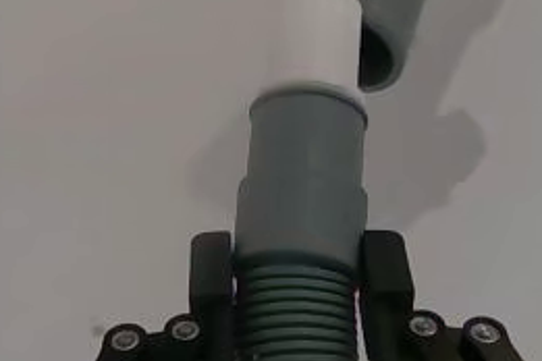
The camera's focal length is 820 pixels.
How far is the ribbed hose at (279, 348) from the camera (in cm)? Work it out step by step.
Physical size ≈ 2.2 cm
Edges: (237, 348), (356, 348)
Size in the image = 356 − 237 = 119 px
Distance = focal length × physical size / size in the image = 820 × 2.2 / 119 = 15.2 cm
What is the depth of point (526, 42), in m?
0.337
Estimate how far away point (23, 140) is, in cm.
37.4
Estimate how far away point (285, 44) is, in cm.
17.8
